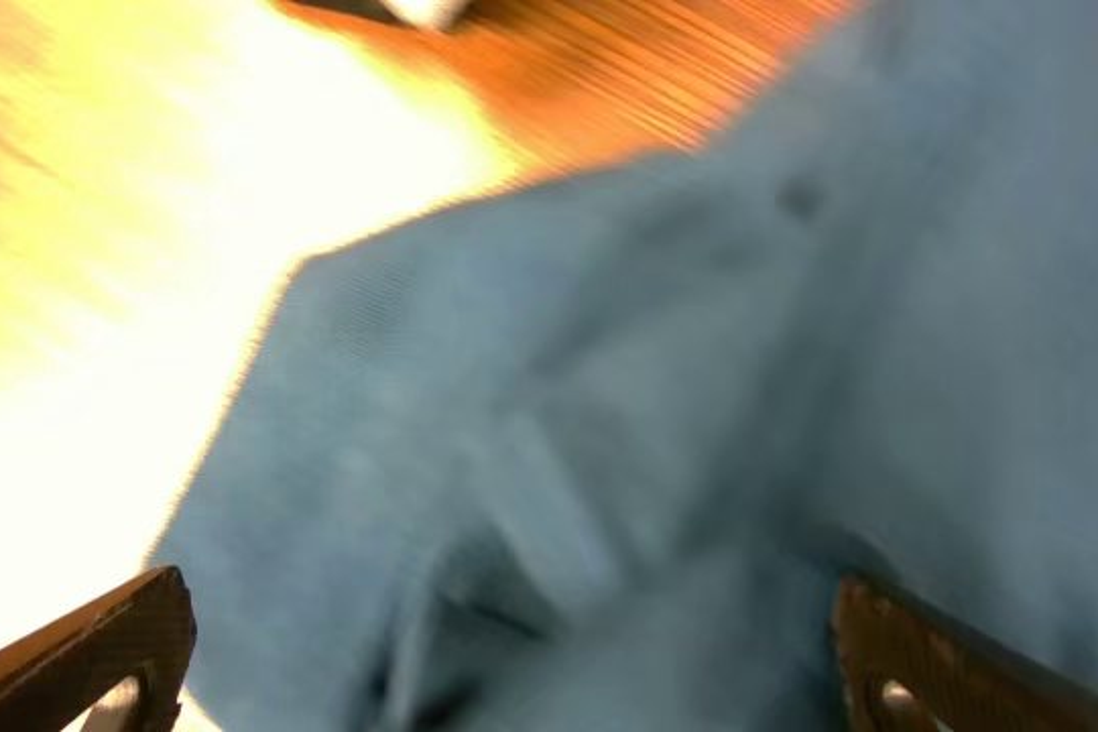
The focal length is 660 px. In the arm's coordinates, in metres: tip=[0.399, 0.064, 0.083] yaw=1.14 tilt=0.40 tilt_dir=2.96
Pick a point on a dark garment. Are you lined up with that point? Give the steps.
Dark garment: pixel (720, 375)
Spot straight below the gripper: (545, 467)
Error right in the image ≈ 0.047 m
Error up in the image ≈ 0.026 m
Image right, in the arm's axes = (cos(yaw), sin(yaw)) = (cos(1.14), sin(1.14)) = (0.418, 0.909)
Image up, in the arm's axes = (-sin(yaw), cos(yaw)) = (-0.909, 0.418)
Move = error right × image right + error up × image up = 0.047 × (0.418, 0.909) + 0.026 × (-0.909, 0.418) = (-0.004, 0.054) m
New position = tip + move = (0.399, 0.064) + (-0.004, 0.054) = (0.395, 0.118) m
Length of the move = √((-0.004)² + 0.054²) = 0.054 m
Lined up (within 0.02 m)? 0.054 ≥ 0.02, so no
